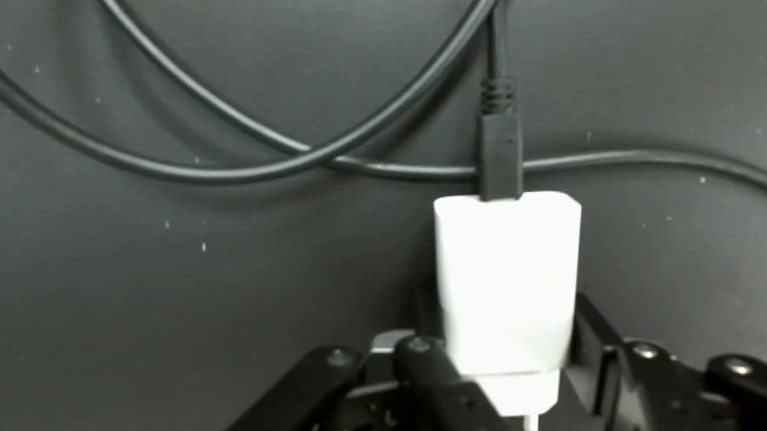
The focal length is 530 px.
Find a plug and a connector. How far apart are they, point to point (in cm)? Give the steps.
Plug: pixel (509, 284), depth ≈ 14.7 cm
Connector: pixel (500, 155), depth ≈ 14.4 cm
Gap across the image ≈ 3.5 cm
Depth gap = 14.7 − 14.4 = 0.3 cm
Total distance = √(gap across the image² + depth gap²) = √(3.5² + 0.3²) = 3.5 cm
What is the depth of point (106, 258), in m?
0.17
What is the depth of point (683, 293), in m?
0.18
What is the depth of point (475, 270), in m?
0.15
